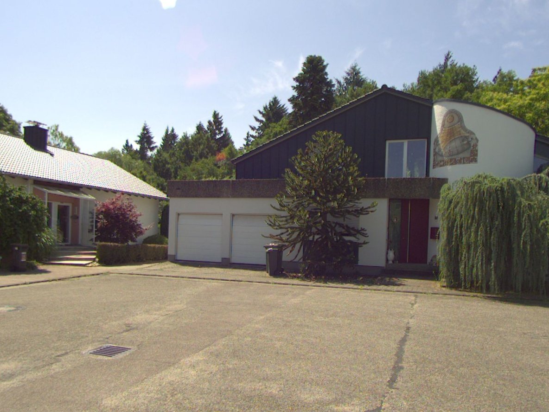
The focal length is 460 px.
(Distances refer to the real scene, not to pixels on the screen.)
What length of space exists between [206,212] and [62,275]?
25.9 feet

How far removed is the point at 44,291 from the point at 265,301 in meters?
4.87

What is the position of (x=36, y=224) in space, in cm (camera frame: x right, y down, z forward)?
(-864, 63, 1595)

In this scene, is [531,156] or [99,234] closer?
[531,156]

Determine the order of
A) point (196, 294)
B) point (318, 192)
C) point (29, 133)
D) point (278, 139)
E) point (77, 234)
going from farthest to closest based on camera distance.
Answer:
point (29, 133) > point (77, 234) > point (278, 139) > point (318, 192) > point (196, 294)

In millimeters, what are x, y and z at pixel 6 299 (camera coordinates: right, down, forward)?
(-5315, 1764, 8576)

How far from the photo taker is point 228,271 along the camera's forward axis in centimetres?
1561

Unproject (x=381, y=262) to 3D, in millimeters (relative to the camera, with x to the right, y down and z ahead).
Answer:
(4058, 2102, 17675)

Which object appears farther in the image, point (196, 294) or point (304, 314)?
point (196, 294)

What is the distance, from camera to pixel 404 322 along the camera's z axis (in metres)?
7.85

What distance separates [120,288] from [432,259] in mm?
11931

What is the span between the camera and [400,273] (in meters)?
16.1

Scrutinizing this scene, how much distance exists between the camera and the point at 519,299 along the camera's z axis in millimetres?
11333

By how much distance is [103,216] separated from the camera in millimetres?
20902

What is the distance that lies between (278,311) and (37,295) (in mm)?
4976

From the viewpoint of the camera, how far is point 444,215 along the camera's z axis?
14.2m

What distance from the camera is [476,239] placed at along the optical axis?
41.5 ft

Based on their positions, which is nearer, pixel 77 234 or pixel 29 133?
pixel 77 234

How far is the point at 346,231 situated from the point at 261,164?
17.4 feet

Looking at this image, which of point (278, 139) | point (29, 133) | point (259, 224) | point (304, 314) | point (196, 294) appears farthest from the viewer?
point (29, 133)

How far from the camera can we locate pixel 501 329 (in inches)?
297

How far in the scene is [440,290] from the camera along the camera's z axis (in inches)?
498

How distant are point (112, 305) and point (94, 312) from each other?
68 cm
